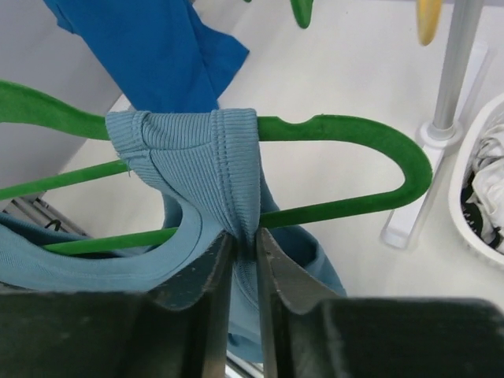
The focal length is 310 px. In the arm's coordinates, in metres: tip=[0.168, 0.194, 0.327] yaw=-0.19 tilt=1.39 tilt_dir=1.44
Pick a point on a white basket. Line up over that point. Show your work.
White basket: at (491, 116)
Spot straight below the gripper: (244, 233)
Gap right in the picture ≈ 0.242 m
Gap up in the picture ≈ 0.207 m
Picture right, in the arm's axes = (cos(yaw), sin(yaw)) = (cos(-0.19), sin(-0.19)) = (0.982, -0.189)
Picture up, in the arm's axes = (-sin(yaw), cos(yaw)) = (0.189, 0.982)
Move = gap right × picture right + gap up × picture up = 0.242 × (0.982, -0.189) + 0.207 × (0.189, 0.982) = (0.277, 0.158) m
Goal = tip + move = (0.168, 0.194) + (0.277, 0.158) = (0.445, 0.352) m
Distance to move = √(0.277² + 0.158²) = 0.319 m
Lined up to begin with (within 0.02 m)? 0.319 ≥ 0.02, so no
